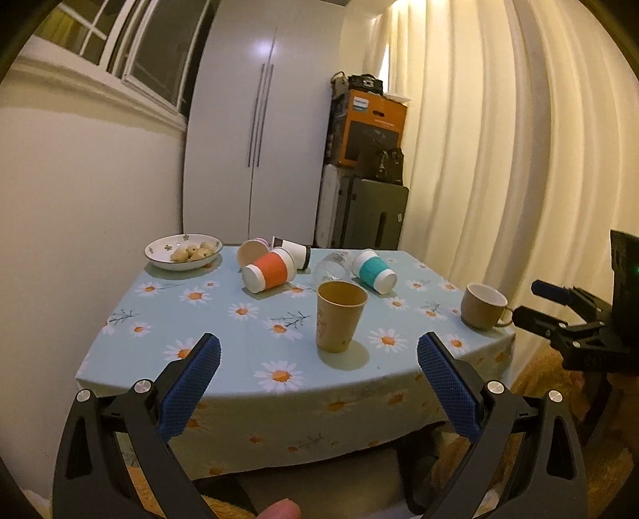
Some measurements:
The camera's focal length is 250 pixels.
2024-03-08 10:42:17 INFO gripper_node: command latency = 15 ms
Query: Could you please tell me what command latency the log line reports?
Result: The log line reports a command latency of 15 ms.
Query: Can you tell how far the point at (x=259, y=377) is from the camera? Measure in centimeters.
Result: 27.7 cm
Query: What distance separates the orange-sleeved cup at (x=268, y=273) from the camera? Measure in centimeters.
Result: 45.7 cm
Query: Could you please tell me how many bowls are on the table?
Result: There is one bowl on the table.
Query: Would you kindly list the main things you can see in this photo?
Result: Cups, mug, bowl, table, tablecloth, wardrobe, curtains, suitcase, box
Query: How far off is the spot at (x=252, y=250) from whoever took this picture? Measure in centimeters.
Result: 52.8 cm
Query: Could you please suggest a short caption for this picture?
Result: Assorted cups on a flowery tablecloth
